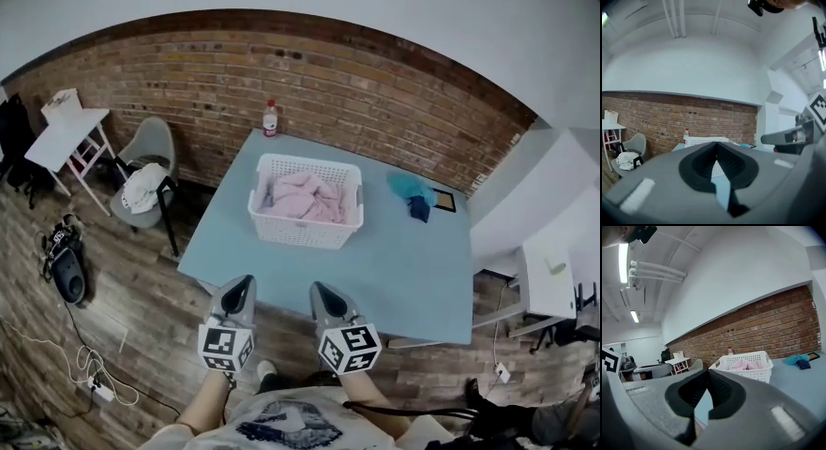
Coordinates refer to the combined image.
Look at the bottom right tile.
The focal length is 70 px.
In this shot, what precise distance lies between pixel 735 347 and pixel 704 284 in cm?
109.4

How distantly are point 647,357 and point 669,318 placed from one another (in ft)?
9.99

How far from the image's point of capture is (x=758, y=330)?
2.291 feet

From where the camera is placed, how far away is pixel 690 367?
1.35 m

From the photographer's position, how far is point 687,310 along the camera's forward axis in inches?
49.97

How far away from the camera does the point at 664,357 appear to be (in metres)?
2.75

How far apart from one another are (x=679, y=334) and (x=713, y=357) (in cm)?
116.2

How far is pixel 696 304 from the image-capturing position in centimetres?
106.6

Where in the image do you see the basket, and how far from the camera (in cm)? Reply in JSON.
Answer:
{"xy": [753, 372], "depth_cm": 27.1}

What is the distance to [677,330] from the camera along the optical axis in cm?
177.8

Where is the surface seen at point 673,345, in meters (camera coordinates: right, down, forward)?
(-1.750, 0.348, 2.582)

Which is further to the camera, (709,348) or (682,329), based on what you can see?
(682,329)

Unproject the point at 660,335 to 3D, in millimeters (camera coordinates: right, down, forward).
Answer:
(-3558, -176, 3541)

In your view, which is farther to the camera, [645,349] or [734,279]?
[645,349]

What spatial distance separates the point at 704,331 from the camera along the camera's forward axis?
1250mm

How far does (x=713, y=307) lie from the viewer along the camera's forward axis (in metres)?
0.86

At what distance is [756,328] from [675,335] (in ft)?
6.88

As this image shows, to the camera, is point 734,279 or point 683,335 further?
point 683,335
